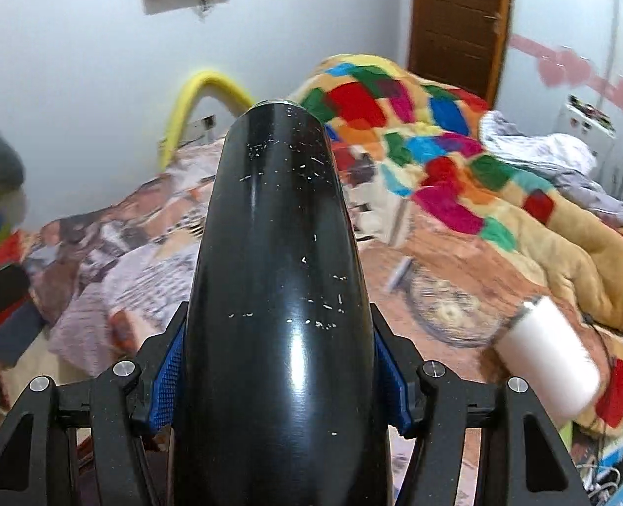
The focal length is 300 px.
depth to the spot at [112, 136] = 986 millimetres
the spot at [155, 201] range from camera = 556 millimetres
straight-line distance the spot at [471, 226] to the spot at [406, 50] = 2538 millimetres
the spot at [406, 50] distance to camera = 2265 millimetres
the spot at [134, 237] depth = 497 millimetres
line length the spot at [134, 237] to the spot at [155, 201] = 97 millimetres
